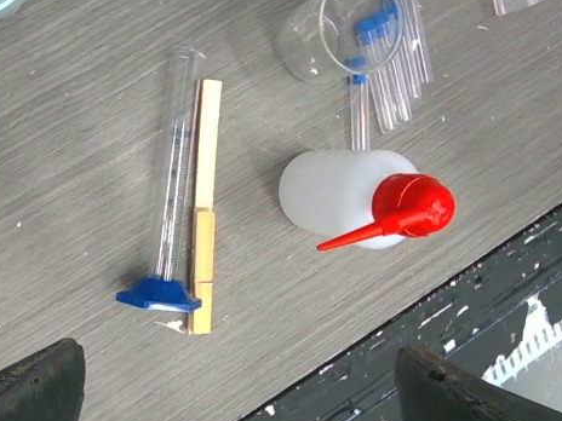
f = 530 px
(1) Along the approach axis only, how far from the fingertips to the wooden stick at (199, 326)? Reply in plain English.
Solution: 138 mm.
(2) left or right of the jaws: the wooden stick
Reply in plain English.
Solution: Left.
